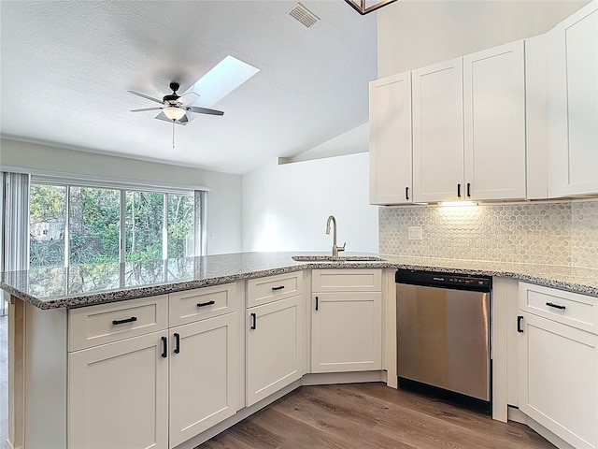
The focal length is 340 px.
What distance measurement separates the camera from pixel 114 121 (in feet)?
14.8

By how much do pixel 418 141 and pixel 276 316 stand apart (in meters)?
1.64

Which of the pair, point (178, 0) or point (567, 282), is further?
point (178, 0)

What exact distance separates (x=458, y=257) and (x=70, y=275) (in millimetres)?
2612

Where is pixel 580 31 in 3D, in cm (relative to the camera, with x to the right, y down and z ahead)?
(154, -105, 187)

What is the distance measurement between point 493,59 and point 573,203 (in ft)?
3.55

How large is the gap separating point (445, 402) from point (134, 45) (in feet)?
12.9

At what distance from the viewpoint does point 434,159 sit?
2506 millimetres

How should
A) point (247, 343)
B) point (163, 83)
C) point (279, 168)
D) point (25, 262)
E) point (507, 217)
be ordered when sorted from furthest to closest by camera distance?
point (279, 168) → point (25, 262) → point (163, 83) → point (507, 217) → point (247, 343)

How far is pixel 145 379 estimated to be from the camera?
4.97ft

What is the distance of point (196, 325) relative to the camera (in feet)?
5.64

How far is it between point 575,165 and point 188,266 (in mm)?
2364

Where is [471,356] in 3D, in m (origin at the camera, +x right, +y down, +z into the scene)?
(1.08, 0.83, 2.15)

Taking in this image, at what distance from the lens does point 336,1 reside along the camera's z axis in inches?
124

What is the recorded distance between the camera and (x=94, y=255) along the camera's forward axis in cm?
551

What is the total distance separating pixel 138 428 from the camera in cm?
150

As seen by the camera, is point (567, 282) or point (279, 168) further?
point (279, 168)

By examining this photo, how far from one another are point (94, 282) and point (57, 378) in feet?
1.39

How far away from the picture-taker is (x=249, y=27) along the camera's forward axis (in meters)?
3.31

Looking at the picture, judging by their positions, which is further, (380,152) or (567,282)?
(380,152)

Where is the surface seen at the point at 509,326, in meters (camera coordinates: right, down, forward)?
(1.26, 0.61, 2.05)

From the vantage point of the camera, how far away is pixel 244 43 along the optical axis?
11.6 feet

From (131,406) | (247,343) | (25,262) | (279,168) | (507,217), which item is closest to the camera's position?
(131,406)
